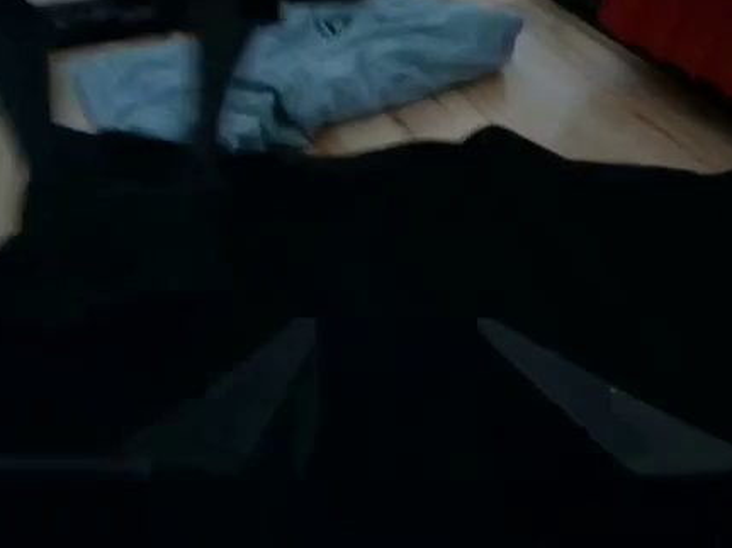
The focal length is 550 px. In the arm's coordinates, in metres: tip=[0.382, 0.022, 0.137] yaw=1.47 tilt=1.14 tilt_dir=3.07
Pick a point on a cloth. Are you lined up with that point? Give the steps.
Cloth: at (350, 58)
Spot straight below the gripper: below the image
Offset right in the image: about -0.011 m
Offset up in the image: about 0.332 m
Image right, in the arm's axes = (cos(yaw), sin(yaw)) = (cos(1.47), sin(1.47)) = (0.101, 0.995)
Image up, in the arm's axes = (-sin(yaw), cos(yaw)) = (-0.995, 0.101)
Move = offset right * image right + offset up * image up = -0.011 * (0.101, 0.995) + 0.332 * (-0.995, 0.101) = (-0.331, 0.023) m
Goal = tip + move = (0.382, 0.022) + (-0.331, 0.023) = (0.051, 0.045) m
Distance to move = sqrt((-0.331)^2 + 0.023^2) = 0.332 m
Lined up (within 0.02 m)? 0.332 >= 0.02, so no
